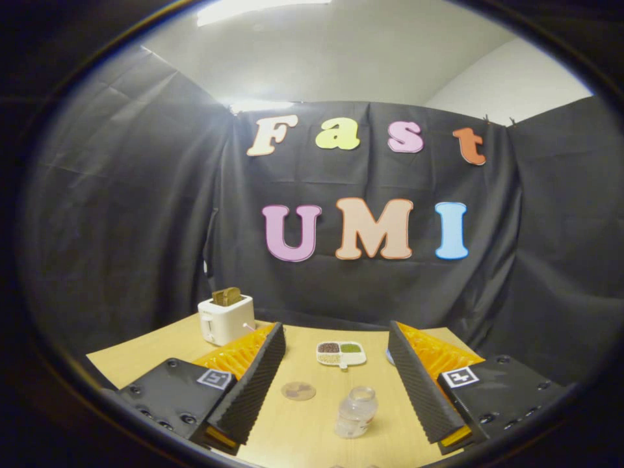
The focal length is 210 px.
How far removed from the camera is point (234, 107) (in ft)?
3.969

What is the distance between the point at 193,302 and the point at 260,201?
2.380 feet

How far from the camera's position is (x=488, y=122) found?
2.566ft

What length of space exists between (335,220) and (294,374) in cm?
74.0

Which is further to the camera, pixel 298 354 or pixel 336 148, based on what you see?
pixel 336 148

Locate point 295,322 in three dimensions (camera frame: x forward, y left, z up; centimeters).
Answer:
(97.9, 9.5, -49.9)

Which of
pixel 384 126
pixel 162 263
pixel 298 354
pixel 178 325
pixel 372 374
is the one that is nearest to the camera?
pixel 372 374

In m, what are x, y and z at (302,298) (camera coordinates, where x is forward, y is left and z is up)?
(0.978, 0.051, -0.349)

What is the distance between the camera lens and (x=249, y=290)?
41.52 inches

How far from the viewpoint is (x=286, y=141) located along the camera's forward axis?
1.116 m

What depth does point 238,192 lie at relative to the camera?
3.649 ft

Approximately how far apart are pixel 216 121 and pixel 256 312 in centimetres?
132.3

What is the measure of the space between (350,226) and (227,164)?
2.674 feet

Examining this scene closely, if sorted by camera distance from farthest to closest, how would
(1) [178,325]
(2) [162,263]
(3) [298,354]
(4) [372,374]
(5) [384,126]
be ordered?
1. (5) [384,126]
2. (2) [162,263]
3. (1) [178,325]
4. (3) [298,354]
5. (4) [372,374]

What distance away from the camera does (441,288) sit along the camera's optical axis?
790mm

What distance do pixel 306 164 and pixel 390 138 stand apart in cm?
47.0

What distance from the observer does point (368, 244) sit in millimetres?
919

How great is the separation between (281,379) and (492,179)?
1295 mm

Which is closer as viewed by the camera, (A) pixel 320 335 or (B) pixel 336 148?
(A) pixel 320 335

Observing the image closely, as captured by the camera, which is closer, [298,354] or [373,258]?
[298,354]

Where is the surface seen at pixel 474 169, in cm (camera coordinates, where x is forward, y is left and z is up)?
(81.0, -81.3, 39.5)

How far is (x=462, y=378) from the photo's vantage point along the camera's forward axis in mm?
49

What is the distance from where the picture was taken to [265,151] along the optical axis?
1136 mm
